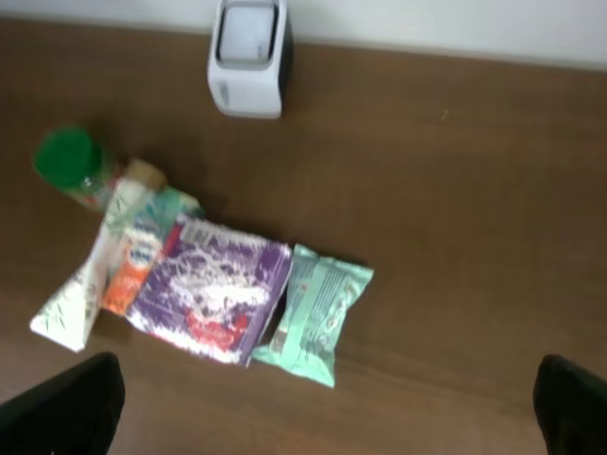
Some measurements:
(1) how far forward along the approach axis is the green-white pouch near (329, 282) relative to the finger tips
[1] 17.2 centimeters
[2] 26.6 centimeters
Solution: 2
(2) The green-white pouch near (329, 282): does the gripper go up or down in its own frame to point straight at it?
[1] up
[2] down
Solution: 2
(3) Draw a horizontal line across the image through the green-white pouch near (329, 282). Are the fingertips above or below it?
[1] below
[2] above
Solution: 1
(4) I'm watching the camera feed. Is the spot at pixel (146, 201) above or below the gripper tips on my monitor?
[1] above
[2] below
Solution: 1
